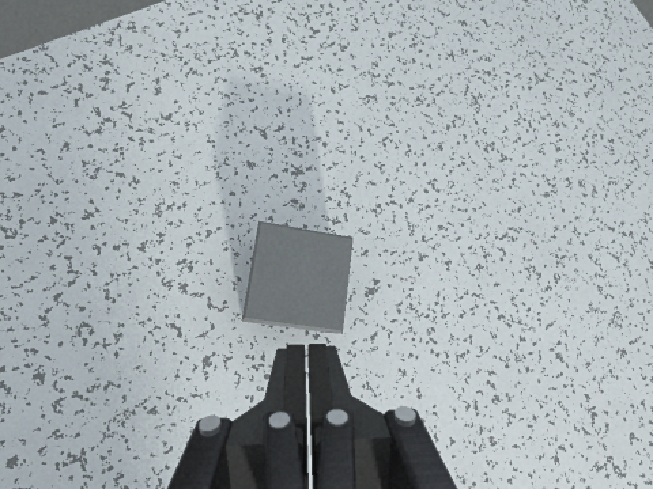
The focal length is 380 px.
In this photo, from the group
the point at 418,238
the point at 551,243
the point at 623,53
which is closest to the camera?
the point at 418,238

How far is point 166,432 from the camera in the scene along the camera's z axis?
0.20m

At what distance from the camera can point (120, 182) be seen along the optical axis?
22.2 cm

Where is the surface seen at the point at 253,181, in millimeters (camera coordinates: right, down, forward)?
(-46, -40, 239)

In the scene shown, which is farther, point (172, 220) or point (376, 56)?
point (376, 56)

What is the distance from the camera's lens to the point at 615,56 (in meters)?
0.32

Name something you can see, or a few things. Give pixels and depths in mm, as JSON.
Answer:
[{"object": "block", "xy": [298, 279], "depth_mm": 183}]

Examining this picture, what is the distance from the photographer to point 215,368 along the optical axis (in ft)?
0.70

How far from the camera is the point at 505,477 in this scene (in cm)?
23.3

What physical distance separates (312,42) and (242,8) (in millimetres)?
52

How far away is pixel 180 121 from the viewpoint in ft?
0.78

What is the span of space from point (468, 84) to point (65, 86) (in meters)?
0.27

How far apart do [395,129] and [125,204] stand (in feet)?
0.59

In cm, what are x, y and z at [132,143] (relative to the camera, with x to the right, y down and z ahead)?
(-11.7, -6.1, 22.8)

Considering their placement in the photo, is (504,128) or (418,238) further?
(504,128)

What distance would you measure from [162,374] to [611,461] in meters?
0.28

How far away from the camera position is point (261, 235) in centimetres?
18.4

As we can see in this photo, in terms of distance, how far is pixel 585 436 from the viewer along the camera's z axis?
24.9cm
